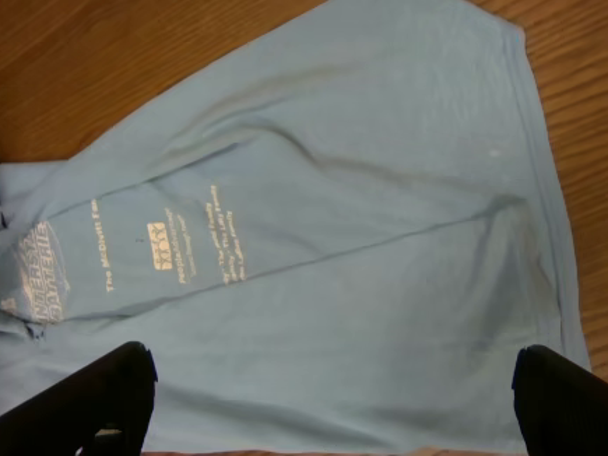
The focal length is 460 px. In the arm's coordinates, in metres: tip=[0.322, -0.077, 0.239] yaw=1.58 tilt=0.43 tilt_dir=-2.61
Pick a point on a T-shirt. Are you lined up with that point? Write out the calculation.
T-shirt: at (304, 227)
Spot straight below the gripper: (409, 230)
Gap right in the picture: about -0.082 m
Gap up in the picture: about 0.000 m
Picture right, in the arm's axes = (cos(yaw), sin(yaw)) = (cos(1.58), sin(1.58)) = (-0.009, 1.000)
Picture up, in the arm's axes = (-sin(yaw), cos(yaw)) = (-1.000, -0.009)
Move = gap right * picture right + gap up * picture up = -0.082 * (-0.009, 1.000) + 0.000 * (-1.000, -0.009) = (0.001, -0.082) m
New position = tip + move = (0.322, -0.077) + (0.001, -0.082) = (0.323, -0.159) m
Distance to move = sqrt(0.001^2 + (-0.082)^2) = 0.082 m
Lined up (within 0.02 m)? 0.082 >= 0.02, so no
